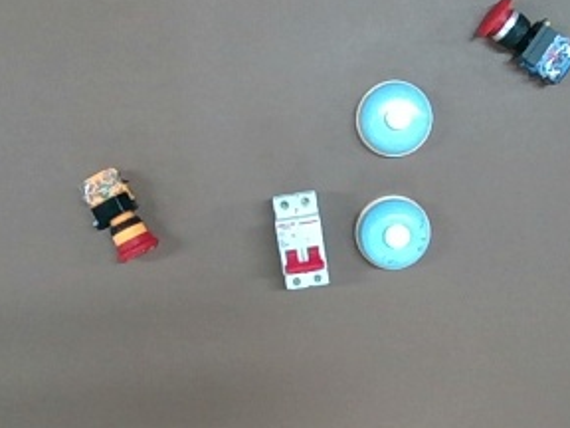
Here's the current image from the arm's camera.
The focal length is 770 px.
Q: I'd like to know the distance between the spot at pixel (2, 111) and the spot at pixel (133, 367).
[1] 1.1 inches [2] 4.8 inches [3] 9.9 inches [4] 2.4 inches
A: [3] 9.9 inches
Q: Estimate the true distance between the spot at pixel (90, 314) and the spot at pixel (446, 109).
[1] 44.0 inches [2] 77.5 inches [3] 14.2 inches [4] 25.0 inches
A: [3] 14.2 inches
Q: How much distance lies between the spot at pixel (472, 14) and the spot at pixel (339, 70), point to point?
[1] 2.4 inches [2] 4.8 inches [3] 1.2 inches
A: [2] 4.8 inches
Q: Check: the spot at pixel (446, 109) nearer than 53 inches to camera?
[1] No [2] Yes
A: [2] Yes
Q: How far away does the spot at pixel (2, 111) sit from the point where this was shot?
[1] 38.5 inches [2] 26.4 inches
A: [2] 26.4 inches
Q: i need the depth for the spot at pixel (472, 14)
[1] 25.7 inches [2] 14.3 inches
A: [1] 25.7 inches
